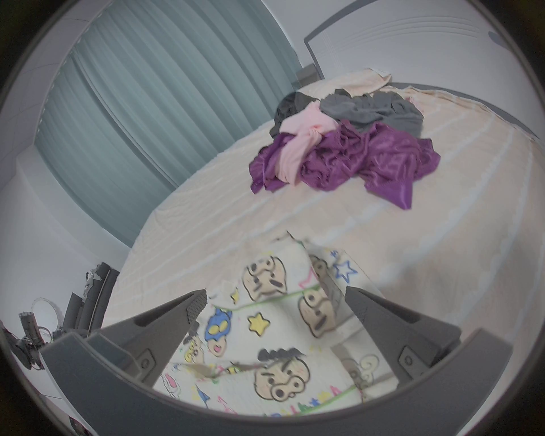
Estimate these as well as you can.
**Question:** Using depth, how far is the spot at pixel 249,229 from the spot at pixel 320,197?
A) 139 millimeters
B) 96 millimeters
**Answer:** A)

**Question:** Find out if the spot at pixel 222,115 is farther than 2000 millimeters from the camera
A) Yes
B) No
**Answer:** B)

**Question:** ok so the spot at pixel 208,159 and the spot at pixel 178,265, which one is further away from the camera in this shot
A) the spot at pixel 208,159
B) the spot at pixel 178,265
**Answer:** A)

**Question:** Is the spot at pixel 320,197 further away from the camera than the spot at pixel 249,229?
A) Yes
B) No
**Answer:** B)

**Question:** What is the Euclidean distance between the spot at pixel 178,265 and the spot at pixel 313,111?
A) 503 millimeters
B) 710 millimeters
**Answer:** A)

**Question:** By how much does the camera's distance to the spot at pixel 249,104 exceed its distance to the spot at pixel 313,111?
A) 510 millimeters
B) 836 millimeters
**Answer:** B)

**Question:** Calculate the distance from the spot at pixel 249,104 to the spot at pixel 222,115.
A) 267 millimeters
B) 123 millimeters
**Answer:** A)

